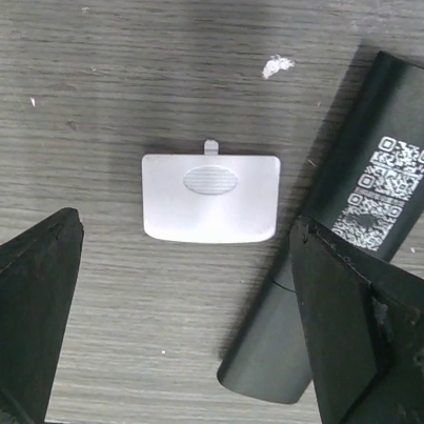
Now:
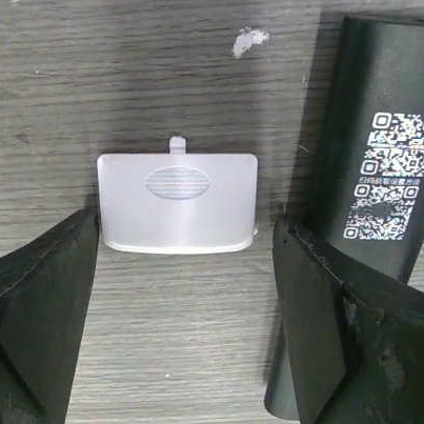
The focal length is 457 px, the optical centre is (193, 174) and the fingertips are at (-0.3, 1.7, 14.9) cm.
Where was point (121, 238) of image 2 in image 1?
[153, 224]
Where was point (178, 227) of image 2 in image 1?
[205, 219]
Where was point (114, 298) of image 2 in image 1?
[127, 275]
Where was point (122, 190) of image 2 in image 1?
[161, 183]
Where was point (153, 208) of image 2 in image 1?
[186, 201]
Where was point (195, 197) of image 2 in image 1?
[223, 193]
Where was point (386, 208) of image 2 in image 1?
[370, 220]
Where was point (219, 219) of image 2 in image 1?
[242, 215]
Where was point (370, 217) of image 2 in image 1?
[356, 224]
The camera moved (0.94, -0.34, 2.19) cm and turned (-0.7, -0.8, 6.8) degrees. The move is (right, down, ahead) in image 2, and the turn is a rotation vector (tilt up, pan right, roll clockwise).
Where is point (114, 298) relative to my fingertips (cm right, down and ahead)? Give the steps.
In image 1: (127, 275)
Lens distortion: small
Without the rotation = (127, 275) rotated by (0.7, 0.8, -6.8) degrees = (146, 276)
Parallax in x = 146 − 114 = 32 px
Pixels from centre = 146 − 193 = -47 px
Depth = (focal length × move right − pixels from centre × move ahead) ÷ parallax = (457 × 0.94 − (-47) × 2.19) ÷ 32 = (429.58 − (-102.93)) ÷ 32 = 532.51 ÷ 32 = 16.6 cm
Right of the camera = (x − centre x) × depth ÷ focal length = (114 − 193) × 16.6 ÷ 457 = -2.9 cm
Down from the camera = (y − centre y) × depth ÷ focal length = (298 − 174) × 16.6 ÷ 457 = 4.5 cm
From the fingertips = (right, down, depth) − fingertips = (-2.9, 4.5, 16.6) − (-0.3, 1.7, 14.9) = (-2.6, 2.8, 1.7) cm
Between the fingers? no
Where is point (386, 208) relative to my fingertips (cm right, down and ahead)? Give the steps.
In image 1: (370, 220)
Lens distortion: small
Without the rotation = (370, 220) rotated by (0.7, 0.8, -6.8) degrees = (381, 193)
Parallax in y = 193 − 208 = -15 px
Pixels from centre = 193 − 174 = 19 px
Depth = (focal length × move down − pixels from centre × move ahead) ÷ parallax = (457 × (-0.34) − 19 × 2.19) ÷ (-15) = (-155.38 − 41.61) ÷ (-15) = -196.99 ÷ (-15) = 13.1 cm
Right of the camera = (x − centre x) × depth ÷ focal length = (386 − 193) × 13.1 ÷ 457 = 5.5 cm
Down from the camera = (y − centre y) × depth ÷ focal length = (208 − 174) × 13.1 ÷ 457 = 1.0 cm
From the fingertips = (right, down, depth) − fingertips = (5.5, 1.0, 13.1) − (-0.3, 1.7, 14.9) = (5.8, -0.7, -1.8) cm
Between the fingers? no
